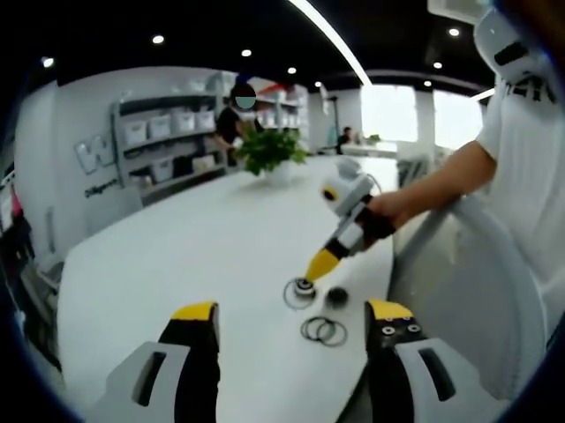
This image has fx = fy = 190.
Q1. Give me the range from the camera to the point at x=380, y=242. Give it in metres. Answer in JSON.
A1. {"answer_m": 0.420}

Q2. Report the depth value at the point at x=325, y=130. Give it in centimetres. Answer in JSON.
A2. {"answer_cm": 442.5}

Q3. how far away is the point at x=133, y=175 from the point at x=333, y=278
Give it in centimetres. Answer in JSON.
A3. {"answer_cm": 264.0}

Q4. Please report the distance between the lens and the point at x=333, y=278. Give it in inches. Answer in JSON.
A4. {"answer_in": 13.2}

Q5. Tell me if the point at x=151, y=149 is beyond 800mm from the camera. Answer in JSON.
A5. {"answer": true}

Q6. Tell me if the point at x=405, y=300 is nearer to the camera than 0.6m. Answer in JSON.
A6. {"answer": true}

